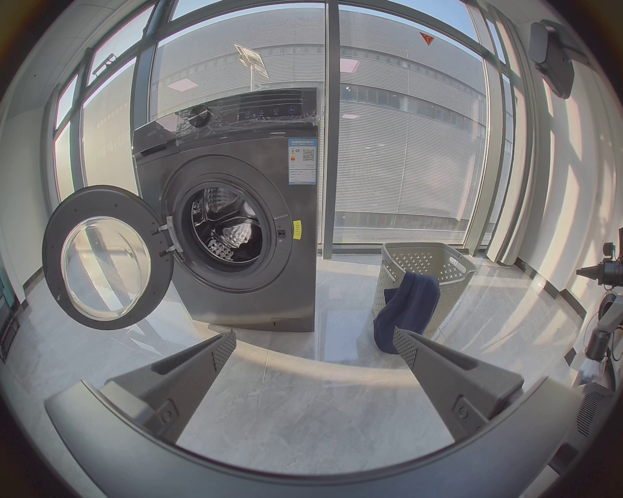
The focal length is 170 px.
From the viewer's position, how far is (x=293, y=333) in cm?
69.0

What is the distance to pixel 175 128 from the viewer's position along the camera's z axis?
30.9cm

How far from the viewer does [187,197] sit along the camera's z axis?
41.3cm

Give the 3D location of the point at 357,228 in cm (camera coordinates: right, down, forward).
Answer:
(36.1, -16.4, 131.4)

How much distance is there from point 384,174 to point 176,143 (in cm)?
122.4

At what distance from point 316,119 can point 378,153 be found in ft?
3.08

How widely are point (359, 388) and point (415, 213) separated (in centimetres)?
132.3

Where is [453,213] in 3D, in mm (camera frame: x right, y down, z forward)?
(1321, -326, 1271)

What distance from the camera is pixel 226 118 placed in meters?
0.31

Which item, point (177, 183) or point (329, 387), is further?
point (329, 387)

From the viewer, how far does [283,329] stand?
669mm

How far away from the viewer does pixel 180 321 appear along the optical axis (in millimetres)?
676

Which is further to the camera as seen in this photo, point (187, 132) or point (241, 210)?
point (241, 210)

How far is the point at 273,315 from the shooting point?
24.61 inches

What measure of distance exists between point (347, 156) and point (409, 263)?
2.646 ft

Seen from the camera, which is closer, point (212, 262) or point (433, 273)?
point (212, 262)

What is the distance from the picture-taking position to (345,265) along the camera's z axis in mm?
1176
